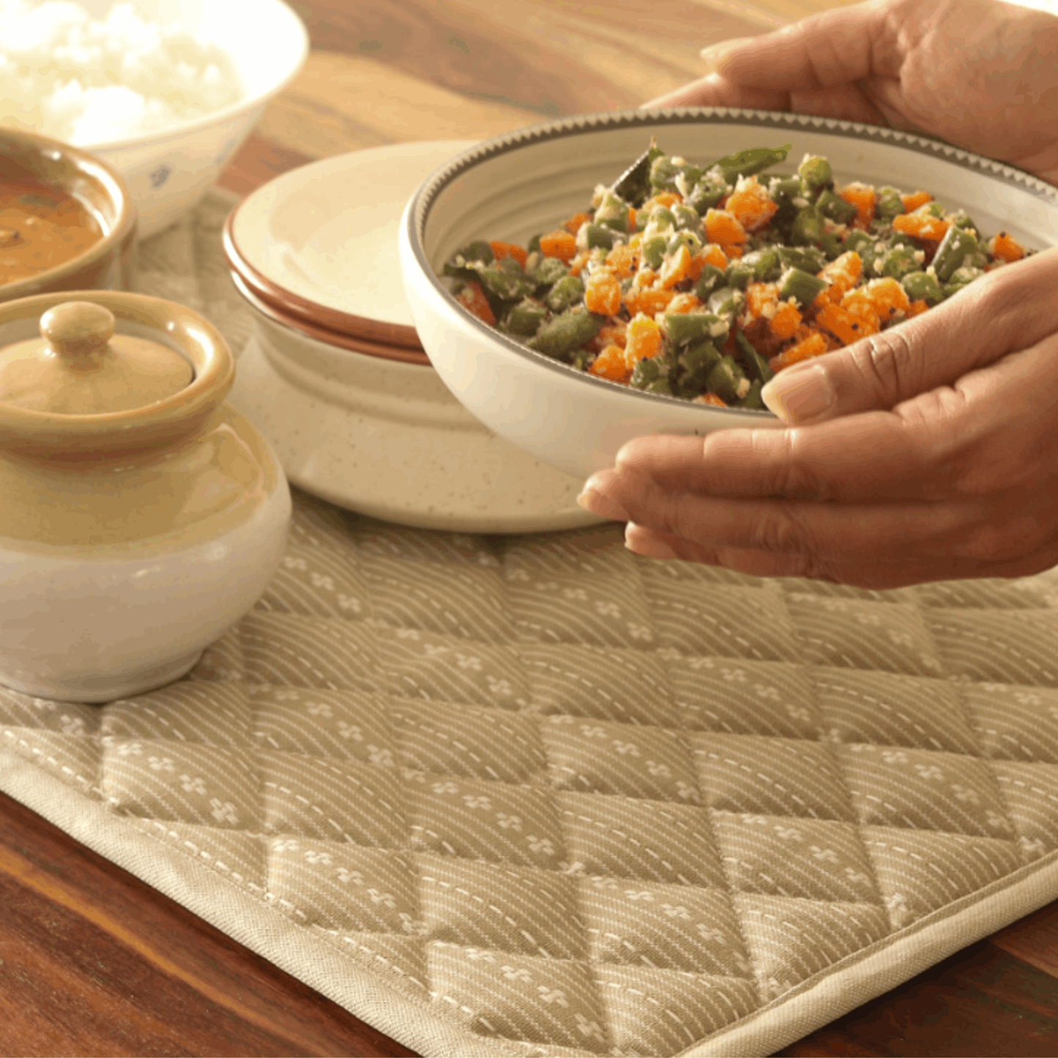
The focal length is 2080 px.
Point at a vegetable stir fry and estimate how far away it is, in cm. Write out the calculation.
Location: (724, 273)
Endpoints: (457, 299), (1015, 244)
Size in pixels = sqrt((1015 - 457)**2 + (299 - 244)**2) = 561 px
Actual size ~ 15.4 cm
Depth = focal length * actual size / size in pixels = 2080 * 15.4 / 561 = 57.1 cm
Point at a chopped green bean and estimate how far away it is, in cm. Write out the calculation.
Location: (566, 332)
Endpoints: (530, 348), (599, 316)
Size in pixels = sqrt((599 - 530)**2 + (348 - 316)**2) = 76 px
Actual size ~ 2.0 cm
Depth = focal length * actual size / size in pixels = 2080 * 2.0 / 76 = 54.7 cm
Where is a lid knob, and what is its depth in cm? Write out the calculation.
Location: (78, 332)
Endpoints: (40, 322), (109, 340)
Size in pixels = sqrt((109 - 40)**2 + (340 - 322)**2) = 71 px
Actual size ~ 1.8 cm
Depth = focal length * actual size / size in pixels = 2080 * 1.8 / 71 = 52.7 cm
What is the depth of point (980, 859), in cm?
53.6
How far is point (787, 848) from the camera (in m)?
0.54
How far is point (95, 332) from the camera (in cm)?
53.2
